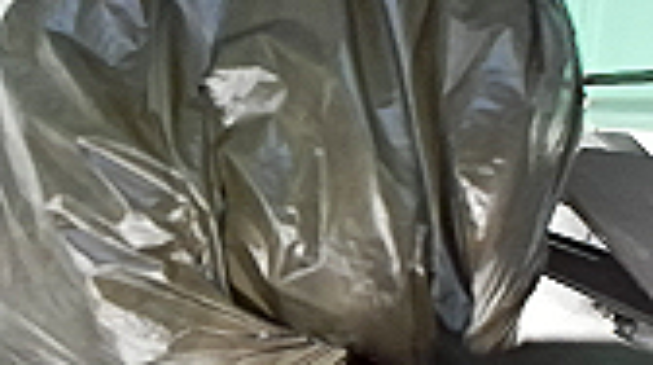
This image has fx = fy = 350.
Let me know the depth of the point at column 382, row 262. 130 millimetres
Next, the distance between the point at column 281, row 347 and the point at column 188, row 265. 48 millimetres
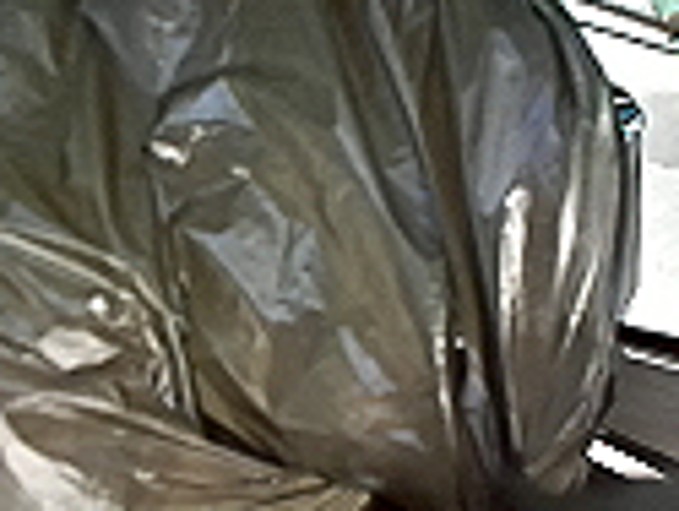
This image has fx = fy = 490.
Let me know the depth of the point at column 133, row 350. 145 millimetres
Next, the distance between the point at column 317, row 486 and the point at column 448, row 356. 52 millimetres
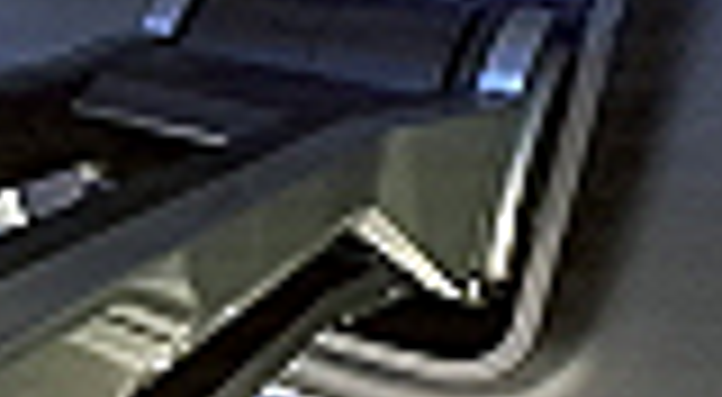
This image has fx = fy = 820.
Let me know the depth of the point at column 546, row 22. 341 millimetres
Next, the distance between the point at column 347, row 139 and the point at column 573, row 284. 200 millimetres
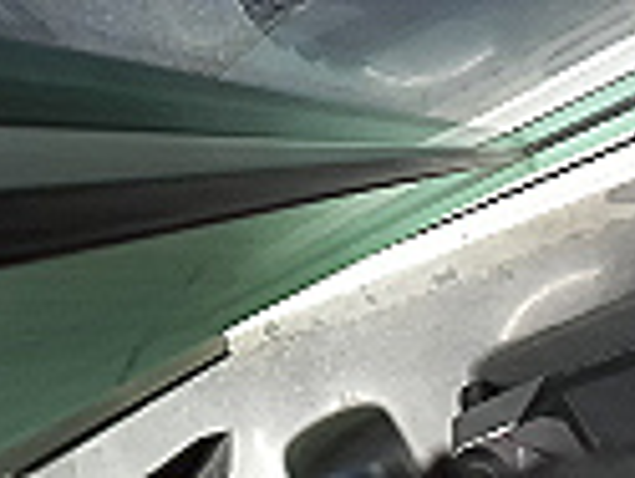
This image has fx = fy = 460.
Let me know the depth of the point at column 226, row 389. 1516 millimetres
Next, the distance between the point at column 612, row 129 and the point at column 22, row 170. 775 millimetres
